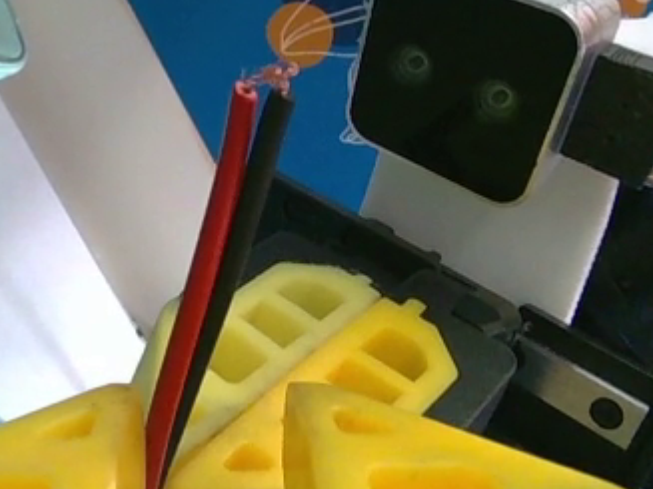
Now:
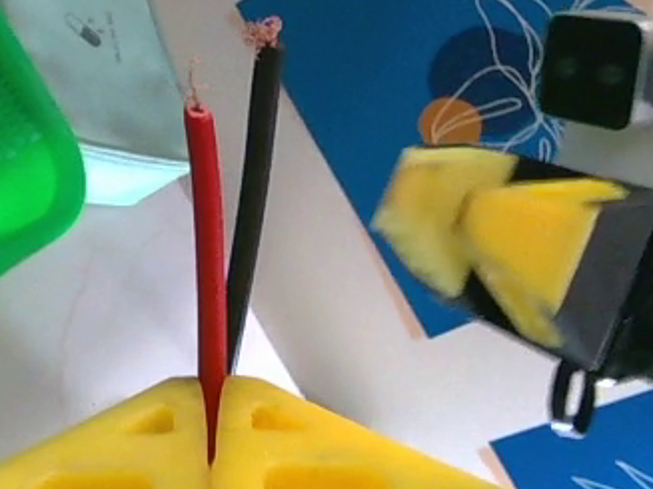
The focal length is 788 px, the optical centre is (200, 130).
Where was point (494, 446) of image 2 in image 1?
hidden
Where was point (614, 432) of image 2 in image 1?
hidden
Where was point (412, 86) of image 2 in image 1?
out of view
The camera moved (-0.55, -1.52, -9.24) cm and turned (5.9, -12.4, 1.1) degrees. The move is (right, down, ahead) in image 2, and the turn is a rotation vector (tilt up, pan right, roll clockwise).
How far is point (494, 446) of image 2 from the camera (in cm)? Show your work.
Match in image 1: hidden, so can't triangulate
Depth ≈ 82.7 cm
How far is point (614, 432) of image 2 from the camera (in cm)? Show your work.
Match in image 1: hidden, so can't triangulate
Depth ≈ 77.1 cm
